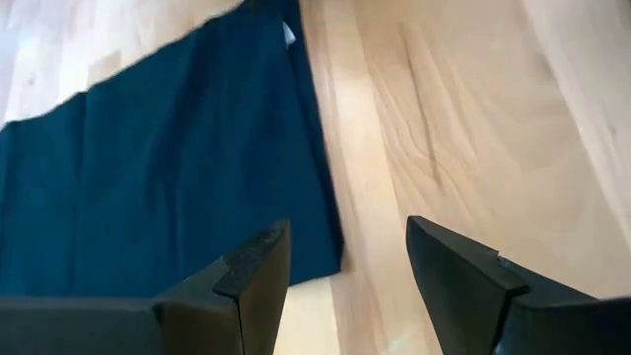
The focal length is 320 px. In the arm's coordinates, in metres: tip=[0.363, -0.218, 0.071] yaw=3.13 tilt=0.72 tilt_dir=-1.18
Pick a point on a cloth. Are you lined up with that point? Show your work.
Cloth: at (174, 159)
Spot straight below the gripper: (381, 254)
Error right in the image ≈ -0.159 m
Error up in the image ≈ 0.078 m
Image right, in the arm's axes = (cos(yaw), sin(yaw)) = (cos(3.13), sin(3.13)) = (-1.000, 0.012)
Image up, in the arm's axes = (-sin(yaw), cos(yaw)) = (-0.012, -1.000)
Move = error right · image right + error up · image up = -0.159 · (-1.000, 0.012) + 0.078 · (-0.012, -1.000) = (0.158, -0.080) m
Goal = tip + move = (0.363, -0.218) + (0.158, -0.080) = (0.521, -0.298) m
Length of the move = √(0.158² + (-0.080)²) = 0.177 m
Lined up (within 0.02 m)? 0.177 ≥ 0.02, so no
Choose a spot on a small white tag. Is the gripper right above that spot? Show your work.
Small white tag: at (290, 38)
Spot straight below the gripper: (381, 254)
Error right in the image ≈ -0.058 m
Error up in the image ≈ 0.160 m
Image right, in the arm's axes = (cos(yaw), sin(yaw)) = (cos(3.13), sin(3.13)) = (-1.000, 0.012)
Image up, in the arm's axes = (-sin(yaw), cos(yaw)) = (-0.012, -1.000)
Move = error right · image right + error up · image up = -0.058 · (-1.000, 0.012) + 0.160 · (-0.012, -1.000) = (0.056, -0.161) m
Goal = tip + move = (0.363, -0.218) + (0.056, -0.161) = (0.419, -0.379) m
Length of the move = √(0.056² + (-0.161)²) = 0.170 m
Lined up (within 0.02 m)? 0.170 ≥ 0.02, so no
